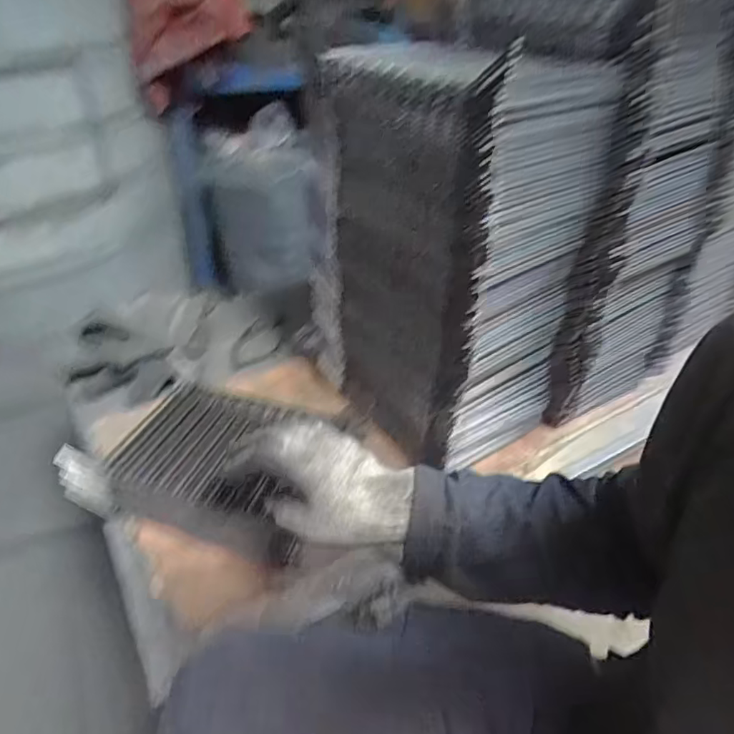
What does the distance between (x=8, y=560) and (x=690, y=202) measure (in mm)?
1235

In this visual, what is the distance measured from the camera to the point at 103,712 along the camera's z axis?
0.904 m

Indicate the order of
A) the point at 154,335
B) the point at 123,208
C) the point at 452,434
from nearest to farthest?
1. the point at 452,434
2. the point at 154,335
3. the point at 123,208

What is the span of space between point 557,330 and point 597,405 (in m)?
0.189

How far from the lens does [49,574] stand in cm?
100.8

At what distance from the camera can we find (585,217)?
1.980 ft

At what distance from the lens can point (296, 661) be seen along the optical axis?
0.449 m

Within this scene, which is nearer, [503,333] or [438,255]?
[438,255]

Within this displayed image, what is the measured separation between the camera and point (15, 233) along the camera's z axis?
1.237 meters

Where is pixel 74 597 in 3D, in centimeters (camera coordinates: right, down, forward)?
(-52.7, 41.4, 100.0)

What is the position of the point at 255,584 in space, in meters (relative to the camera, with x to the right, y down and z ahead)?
(-0.117, 0.228, 0.582)

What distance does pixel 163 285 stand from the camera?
1596 mm

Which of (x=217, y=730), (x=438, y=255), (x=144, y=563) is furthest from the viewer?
(x=144, y=563)

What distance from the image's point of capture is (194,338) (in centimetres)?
89.8

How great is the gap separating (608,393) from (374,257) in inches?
17.11

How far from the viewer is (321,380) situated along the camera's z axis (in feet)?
2.799

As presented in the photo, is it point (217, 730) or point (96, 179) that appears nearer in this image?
point (217, 730)

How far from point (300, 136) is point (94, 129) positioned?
2.478ft

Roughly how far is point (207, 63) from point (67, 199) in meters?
0.502

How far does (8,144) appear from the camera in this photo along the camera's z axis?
3.677ft

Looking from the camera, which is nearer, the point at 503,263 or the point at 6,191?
the point at 503,263

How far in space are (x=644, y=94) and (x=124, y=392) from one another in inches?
30.83

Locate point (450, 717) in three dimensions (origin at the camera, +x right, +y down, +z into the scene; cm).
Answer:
(6.5, 27.4, 43.4)
